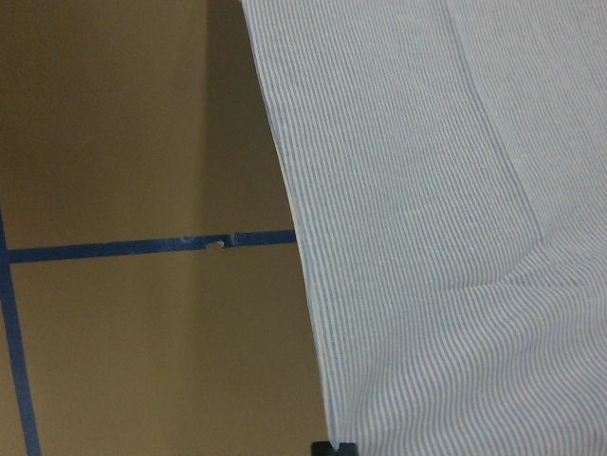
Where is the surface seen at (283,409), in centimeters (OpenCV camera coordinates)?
(-1.7, 14.2, 35.0)

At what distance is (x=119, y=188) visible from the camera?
0.30m

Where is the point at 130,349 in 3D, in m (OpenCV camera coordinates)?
(-0.127, 0.087, 0.323)

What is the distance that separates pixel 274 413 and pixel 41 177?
0.797 feet

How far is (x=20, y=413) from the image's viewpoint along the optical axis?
0.31m

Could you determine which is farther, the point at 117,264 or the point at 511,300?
the point at 117,264

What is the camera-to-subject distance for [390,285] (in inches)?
8.96

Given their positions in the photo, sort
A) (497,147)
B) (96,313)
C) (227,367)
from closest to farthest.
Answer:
(497,147) → (96,313) → (227,367)

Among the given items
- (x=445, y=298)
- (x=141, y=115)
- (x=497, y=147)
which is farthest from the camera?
(x=141, y=115)

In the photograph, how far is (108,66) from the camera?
0.944ft

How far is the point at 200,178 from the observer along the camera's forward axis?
30.8 centimetres

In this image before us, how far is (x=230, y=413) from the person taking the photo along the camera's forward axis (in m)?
0.34

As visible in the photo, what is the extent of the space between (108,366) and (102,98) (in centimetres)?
19.0

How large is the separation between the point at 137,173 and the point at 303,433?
23.9 centimetres

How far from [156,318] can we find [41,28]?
0.678ft

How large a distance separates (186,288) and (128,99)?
136 mm

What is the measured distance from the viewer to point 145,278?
0.32 m

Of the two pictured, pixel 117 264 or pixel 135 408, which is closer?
pixel 117 264

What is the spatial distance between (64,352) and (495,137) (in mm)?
324

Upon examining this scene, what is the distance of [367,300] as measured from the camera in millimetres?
219

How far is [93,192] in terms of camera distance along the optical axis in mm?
300

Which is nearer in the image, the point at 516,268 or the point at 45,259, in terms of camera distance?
the point at 516,268

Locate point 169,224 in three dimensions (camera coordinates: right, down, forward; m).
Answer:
(-0.095, -0.004, 0.312)
